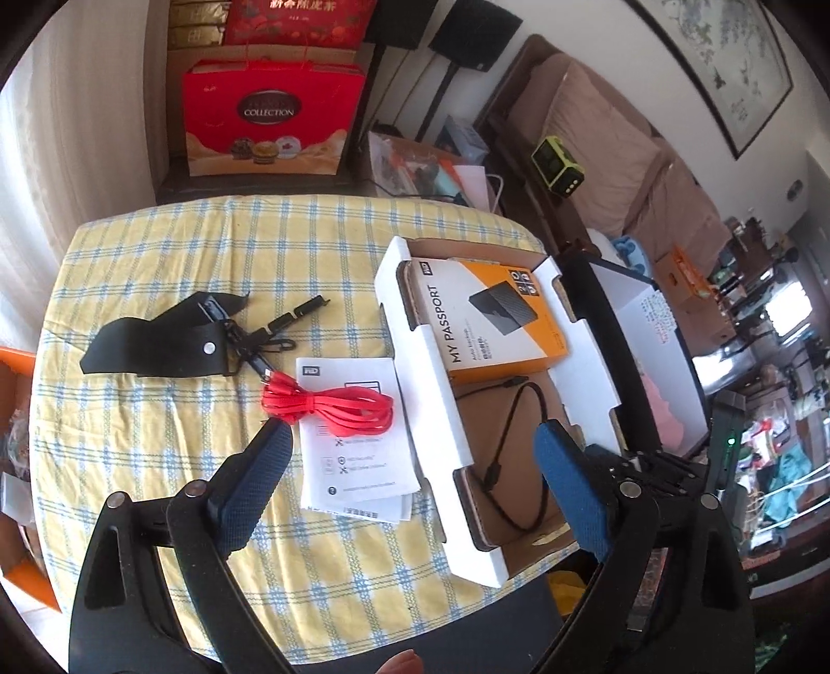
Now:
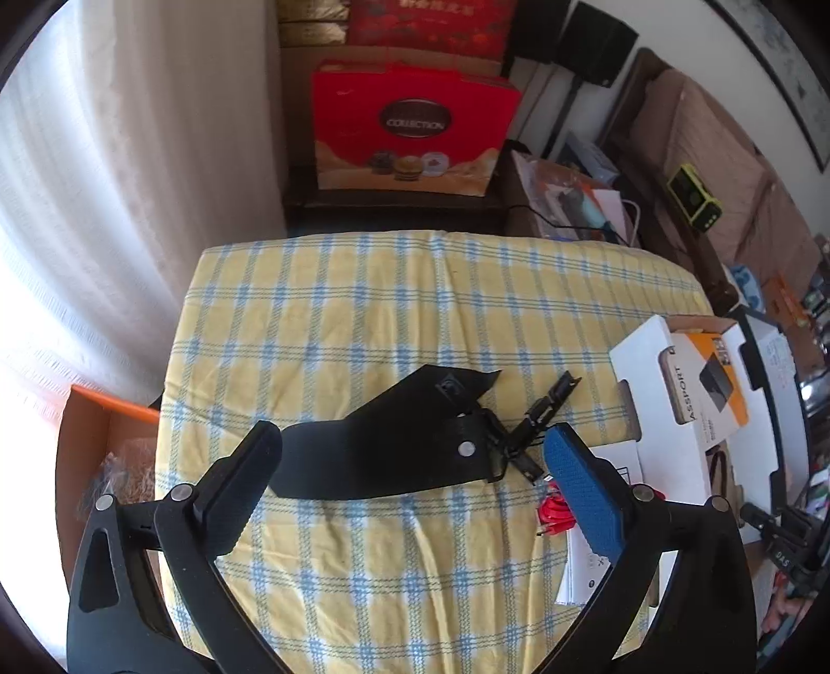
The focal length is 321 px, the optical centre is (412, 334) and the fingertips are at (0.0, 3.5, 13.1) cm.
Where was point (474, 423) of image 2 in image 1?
[217, 329]
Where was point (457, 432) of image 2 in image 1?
[204, 335]
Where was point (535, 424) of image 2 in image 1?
[271, 333]
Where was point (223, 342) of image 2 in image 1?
[79, 287]
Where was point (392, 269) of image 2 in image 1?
[192, 226]
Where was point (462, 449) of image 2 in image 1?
[206, 348]
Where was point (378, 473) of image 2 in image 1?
[142, 359]
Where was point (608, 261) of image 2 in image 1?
[397, 209]
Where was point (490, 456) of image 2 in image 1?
[228, 355]
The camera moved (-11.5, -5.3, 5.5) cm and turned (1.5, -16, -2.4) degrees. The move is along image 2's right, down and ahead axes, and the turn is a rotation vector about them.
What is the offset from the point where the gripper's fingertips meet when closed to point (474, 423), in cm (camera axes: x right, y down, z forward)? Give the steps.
Same point in image 1: (217, 329)
Lens distortion: too large to triangulate
Estimated depth ~ 17.5 cm
Right of the camera ~ 3.6 cm
Down from the camera ~ 5.1 cm
Offset = (right, down, depth) - fingertips = (3.6, 5.1, 17.5) - (0.0, 3.5, 13.1) = (3.6, 1.6, 4.4) cm
Would closing now pinch that exact spot? no
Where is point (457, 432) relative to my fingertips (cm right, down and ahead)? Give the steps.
Same point in image 1: (204, 335)
Lens distortion: too large to triangulate
Estimated depth ~ 17.3 cm
Right of the camera ~ 2.5 cm
Down from the camera ~ 5.5 cm
Offset = (right, down, depth) - fingertips = (2.5, 5.5, 17.3) - (0.0, 3.5, 13.1) = (2.5, 2.0, 4.2) cm
Would closing now pinch that exact spot? no
